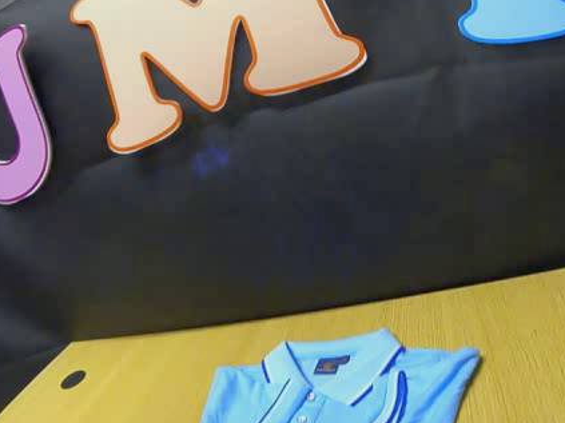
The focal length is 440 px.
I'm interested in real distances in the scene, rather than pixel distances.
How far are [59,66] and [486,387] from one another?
71.1 centimetres

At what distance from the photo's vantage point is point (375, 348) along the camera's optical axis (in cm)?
43.7

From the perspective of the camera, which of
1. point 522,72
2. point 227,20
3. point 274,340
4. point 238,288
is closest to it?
point 522,72

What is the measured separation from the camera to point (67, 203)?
0.590 m

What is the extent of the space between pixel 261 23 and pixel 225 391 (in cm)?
48.7

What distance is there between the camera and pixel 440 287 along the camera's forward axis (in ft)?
1.740

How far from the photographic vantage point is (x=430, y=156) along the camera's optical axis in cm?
48.0

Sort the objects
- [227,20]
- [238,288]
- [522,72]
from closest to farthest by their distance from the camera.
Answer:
[522,72] < [227,20] < [238,288]

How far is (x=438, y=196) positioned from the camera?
49.4cm

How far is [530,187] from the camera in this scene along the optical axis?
1.525 feet

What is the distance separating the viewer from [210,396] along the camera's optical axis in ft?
1.401

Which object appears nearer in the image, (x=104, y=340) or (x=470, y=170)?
(x=470, y=170)

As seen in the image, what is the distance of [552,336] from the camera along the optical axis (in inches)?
14.21

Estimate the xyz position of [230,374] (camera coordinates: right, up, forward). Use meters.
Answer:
(-0.066, -0.211, 0.462)

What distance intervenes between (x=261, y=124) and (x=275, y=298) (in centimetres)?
26.8

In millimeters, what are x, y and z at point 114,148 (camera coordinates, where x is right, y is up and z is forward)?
(-231, 103, 549)

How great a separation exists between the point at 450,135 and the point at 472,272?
0.208 metres

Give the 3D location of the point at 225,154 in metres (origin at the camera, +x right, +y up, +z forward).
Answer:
(-0.073, 0.082, 0.528)

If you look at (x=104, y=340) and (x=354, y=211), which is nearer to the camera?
(x=354, y=211)

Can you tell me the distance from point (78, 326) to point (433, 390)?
0.584 m

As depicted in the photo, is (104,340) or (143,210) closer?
(143,210)

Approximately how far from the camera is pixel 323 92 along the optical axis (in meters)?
0.483

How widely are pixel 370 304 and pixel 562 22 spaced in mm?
499
